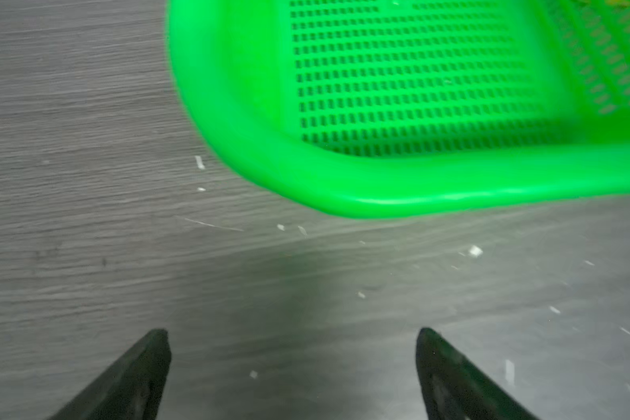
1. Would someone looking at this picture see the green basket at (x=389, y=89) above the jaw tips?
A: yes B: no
A: yes
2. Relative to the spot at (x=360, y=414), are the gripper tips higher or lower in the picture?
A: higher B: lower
A: higher
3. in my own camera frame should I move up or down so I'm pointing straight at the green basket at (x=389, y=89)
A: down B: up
B: up
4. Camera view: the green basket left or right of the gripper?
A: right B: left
A: right
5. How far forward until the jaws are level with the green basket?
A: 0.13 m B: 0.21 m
A: 0.13 m
